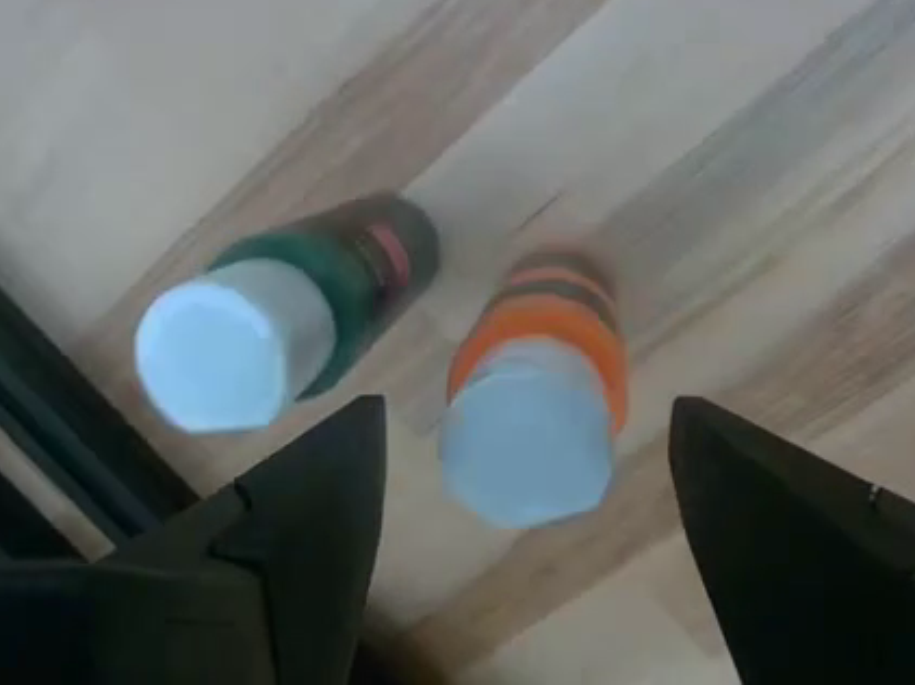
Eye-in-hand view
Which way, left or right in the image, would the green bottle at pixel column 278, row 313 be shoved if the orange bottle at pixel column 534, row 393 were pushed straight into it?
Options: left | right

left

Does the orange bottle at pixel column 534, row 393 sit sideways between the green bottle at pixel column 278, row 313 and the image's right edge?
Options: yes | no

yes

